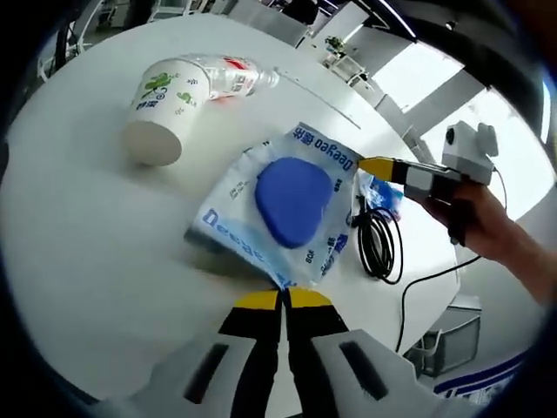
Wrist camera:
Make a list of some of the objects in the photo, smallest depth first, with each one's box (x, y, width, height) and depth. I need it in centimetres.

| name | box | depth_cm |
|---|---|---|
| white paper cup | [122, 58, 88, 107] | 9.1 |
| clear plastic bottle | [178, 54, 101, 45] | 16.0 |
| coiled black cable | [352, 197, 52, 88] | 25.1 |

